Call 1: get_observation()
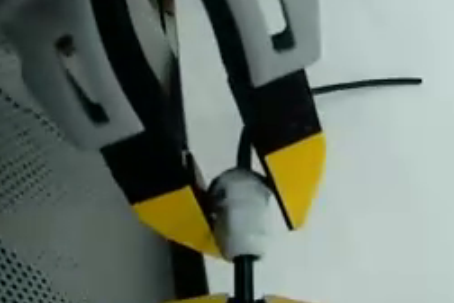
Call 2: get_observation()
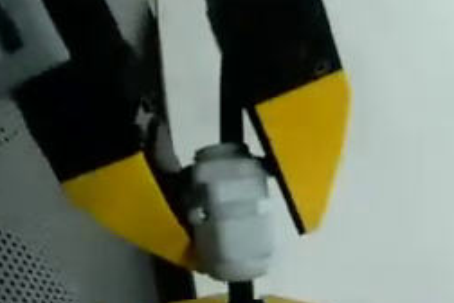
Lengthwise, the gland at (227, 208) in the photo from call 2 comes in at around 29 mm.
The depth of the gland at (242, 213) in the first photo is 111 mm.
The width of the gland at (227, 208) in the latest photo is 17 mm.
